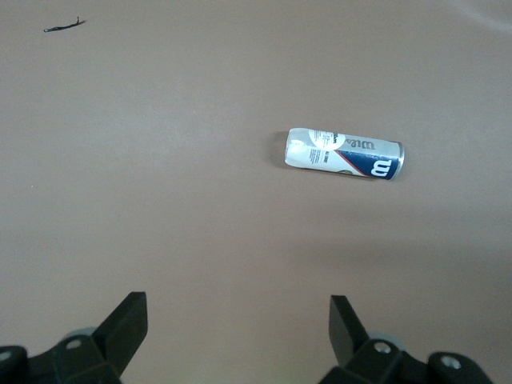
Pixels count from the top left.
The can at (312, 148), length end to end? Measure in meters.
0.215

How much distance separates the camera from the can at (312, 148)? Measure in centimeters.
57.1

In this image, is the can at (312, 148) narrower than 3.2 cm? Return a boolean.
false

